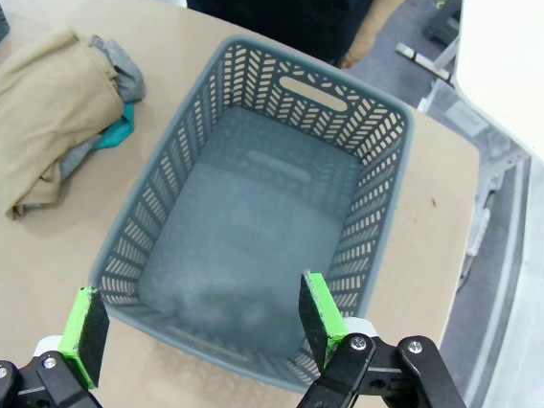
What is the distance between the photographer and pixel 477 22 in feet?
2.066

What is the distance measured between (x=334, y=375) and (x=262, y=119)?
0.397 m

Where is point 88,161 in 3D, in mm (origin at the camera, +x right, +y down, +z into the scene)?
(-233, -54, 398)

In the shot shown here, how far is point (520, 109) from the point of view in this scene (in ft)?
1.857

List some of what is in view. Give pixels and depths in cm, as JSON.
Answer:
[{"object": "grey cloth garment", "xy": [120, 65], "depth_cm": 38.5}]

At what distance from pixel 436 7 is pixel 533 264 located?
176.6 cm

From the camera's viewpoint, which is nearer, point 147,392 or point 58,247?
point 147,392

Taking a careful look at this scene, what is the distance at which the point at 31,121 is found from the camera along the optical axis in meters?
0.327

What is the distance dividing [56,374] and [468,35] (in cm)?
82.2

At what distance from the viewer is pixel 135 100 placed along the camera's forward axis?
1.410 ft

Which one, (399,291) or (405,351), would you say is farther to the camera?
(399,291)

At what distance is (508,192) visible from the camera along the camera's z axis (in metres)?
1.538

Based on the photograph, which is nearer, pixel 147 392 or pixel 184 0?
pixel 147 392

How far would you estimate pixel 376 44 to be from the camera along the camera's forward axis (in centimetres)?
169.1

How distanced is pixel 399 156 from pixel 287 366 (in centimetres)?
23.6

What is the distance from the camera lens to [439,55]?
69.56 inches

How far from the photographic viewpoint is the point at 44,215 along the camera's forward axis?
36.9cm

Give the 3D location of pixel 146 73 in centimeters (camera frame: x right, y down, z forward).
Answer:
(-17.8, -18.5, 44.7)
